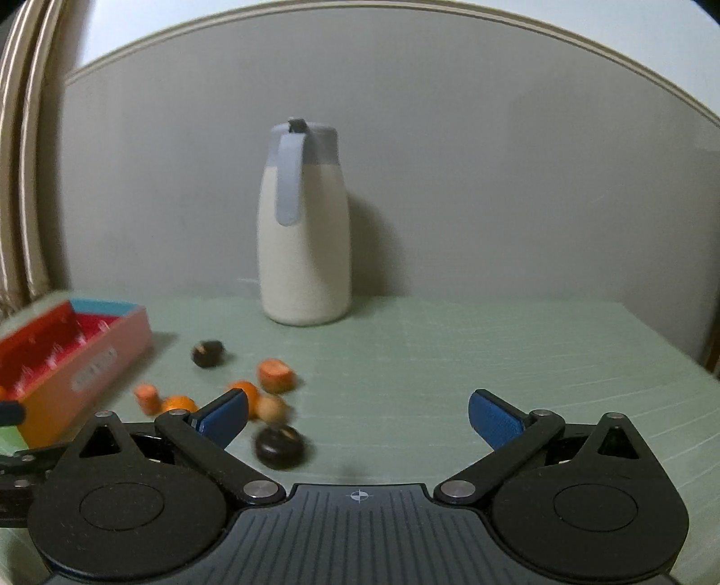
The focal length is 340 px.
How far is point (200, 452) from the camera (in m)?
0.068
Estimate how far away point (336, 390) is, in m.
0.316
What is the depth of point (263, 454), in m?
0.217
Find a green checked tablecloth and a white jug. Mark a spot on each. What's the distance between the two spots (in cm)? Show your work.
Green checked tablecloth: pixel (495, 351), depth ≈ 38.6 cm
White jug: pixel (303, 234), depth ≈ 39.7 cm
Difference across the image ≈ 27.3 cm
Depth difference = 39.7 - 38.6 = 1.1 cm
Total distance = sqrt(difference across the image^2 + depth difference^2) = sqrt(27.3^2 + 1.1^2) = 27.3 cm
